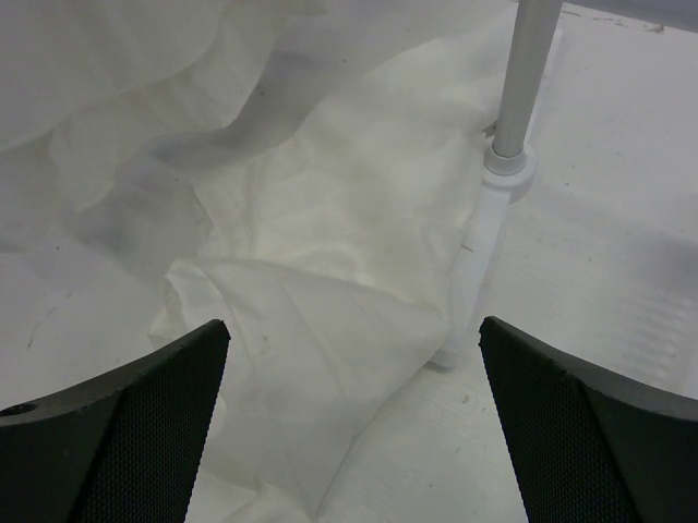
The camera sees the spot at (1,333) at a depth of 16.2 inches.
Going straight from the spot at (1,333) to the spot at (64,396) covers 17.2 inches.
Relative to the camera, the spot at (421,52) sits at a depth of 14.4 inches.
Looking through the camera, the spot at (590,389) is about 3.3 inches away.
In the comparison between the spot at (625,98) and the spot at (64,396), the closer to the camera is the spot at (64,396).
Comparing the spot at (628,130) and the spot at (320,441), the smaller distance from the camera belongs to the spot at (320,441).
The estimated distance from the spot at (625,98) to the spot at (590,389) is 16.8 inches.
